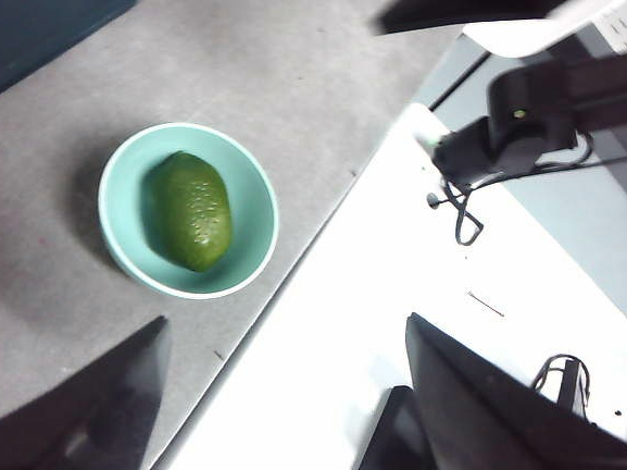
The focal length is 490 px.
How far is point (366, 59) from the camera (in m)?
0.558
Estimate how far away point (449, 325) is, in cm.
48.7
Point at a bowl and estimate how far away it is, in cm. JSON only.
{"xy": [111, 182], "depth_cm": 31.6}
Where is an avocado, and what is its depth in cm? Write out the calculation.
Location: (187, 211)
Edge pixels: (189, 155), (198, 271)
Apparent size = sqrt((198 - 189)^2 + (271 - 155)^2) = 116 px
Physical size ≈ 8.2 cm
Depth = focal length * physical size / apparent size = 490 * 8.2 / 116 = 34.6 cm
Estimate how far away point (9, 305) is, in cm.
30.0
